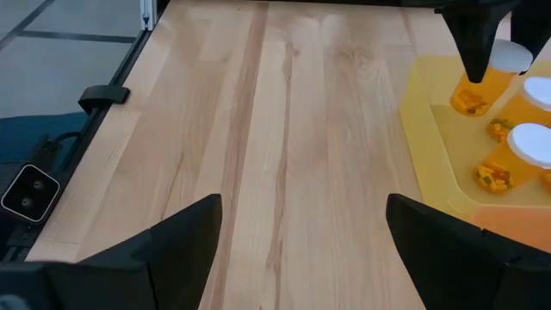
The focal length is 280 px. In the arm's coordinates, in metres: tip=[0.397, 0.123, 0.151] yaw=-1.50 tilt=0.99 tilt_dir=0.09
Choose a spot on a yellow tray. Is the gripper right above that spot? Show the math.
Yellow tray: at (448, 129)
Where the gripper would land: (293, 287)
Gap right in the image: about 0.195 m
Gap up in the image: about 0.178 m
Image right, in the arm's axes = (cos(yaw), sin(yaw)) = (cos(-1.50), sin(-1.50)) = (0.071, -0.997)
Image up, in the arm's axes = (-sin(yaw), cos(yaw)) = (0.997, 0.071)
Move = gap right * image right + gap up * image up = 0.195 * (0.071, -0.997) + 0.178 * (0.997, 0.071) = (0.191, -0.182) m
Goal = tip + move = (0.397, 0.123) + (0.191, -0.182) = (0.588, -0.059) m
Distance to move = sqrt(0.191^2 + (-0.182)^2) = 0.264 m
Lined up (within 0.02 m)? 0.264 >= 0.02, so no
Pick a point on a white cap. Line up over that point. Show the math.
White cap: at (529, 138)
Where the gripper would land: (293, 287)
Gap right in the image: about 0.212 m
Gap up in the image: about 0.110 m
Image right, in the arm's axes = (cos(yaw), sin(yaw)) = (cos(-1.50), sin(-1.50)) = (0.071, -0.997)
Image up, in the arm's axes = (-sin(yaw), cos(yaw)) = (0.997, 0.071)
Move = gap right * image right + gap up * image up = 0.212 * (0.071, -0.997) + 0.110 * (0.997, 0.071) = (0.125, -0.204) m
Goal = tip + move = (0.397, 0.123) + (0.125, -0.204) = (0.522, -0.081) m
Distance to move = sqrt(0.125^2 + (-0.204)^2) = 0.239 m
Lined up before moving (within 0.02 m)? 0.239 >= 0.02, so no
